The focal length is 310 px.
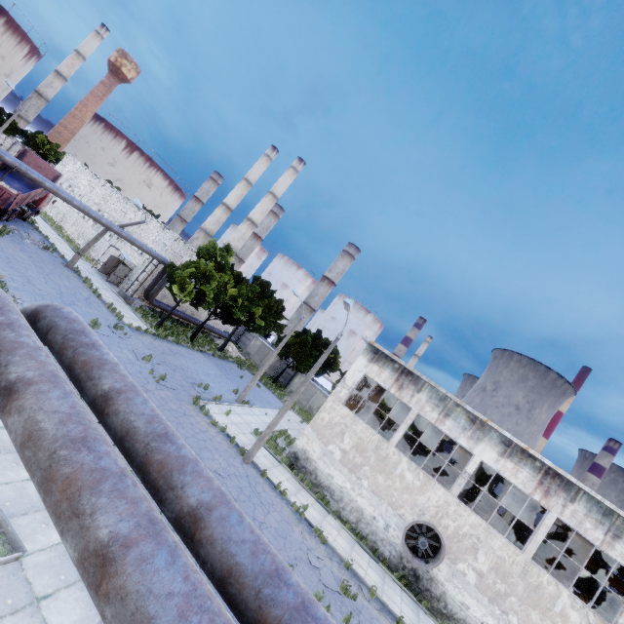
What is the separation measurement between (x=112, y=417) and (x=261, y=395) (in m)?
30.2

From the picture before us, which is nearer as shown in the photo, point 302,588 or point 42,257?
point 302,588

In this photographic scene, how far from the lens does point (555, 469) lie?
16469 millimetres

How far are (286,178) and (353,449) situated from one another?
162 feet

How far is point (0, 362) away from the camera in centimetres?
313

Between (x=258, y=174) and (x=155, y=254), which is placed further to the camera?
(x=258, y=174)

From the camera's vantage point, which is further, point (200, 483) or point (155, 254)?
point (155, 254)

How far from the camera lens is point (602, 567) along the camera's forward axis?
853 inches

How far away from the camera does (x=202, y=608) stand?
2.11 metres

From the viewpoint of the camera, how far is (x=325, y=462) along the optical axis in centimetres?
2012

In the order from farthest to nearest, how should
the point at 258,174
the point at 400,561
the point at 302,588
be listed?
1. the point at 258,174
2. the point at 400,561
3. the point at 302,588

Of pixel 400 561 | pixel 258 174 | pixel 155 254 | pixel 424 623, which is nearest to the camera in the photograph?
pixel 424 623

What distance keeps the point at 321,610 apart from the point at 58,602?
710 cm

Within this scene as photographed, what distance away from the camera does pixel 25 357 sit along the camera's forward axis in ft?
10.6

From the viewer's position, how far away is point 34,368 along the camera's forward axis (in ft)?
10.4

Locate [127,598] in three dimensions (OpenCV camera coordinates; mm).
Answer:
(-1217, 1885, 2055)

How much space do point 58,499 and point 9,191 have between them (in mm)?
30820

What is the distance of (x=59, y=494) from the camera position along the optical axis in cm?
243

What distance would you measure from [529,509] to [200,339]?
38.2 metres

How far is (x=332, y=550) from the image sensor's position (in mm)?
15242

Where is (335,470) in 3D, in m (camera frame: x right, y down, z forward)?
(1.52, 10.05, 19.80)

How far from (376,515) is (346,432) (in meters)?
4.84

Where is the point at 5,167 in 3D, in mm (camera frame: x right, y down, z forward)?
(-26060, -12305, 26516)
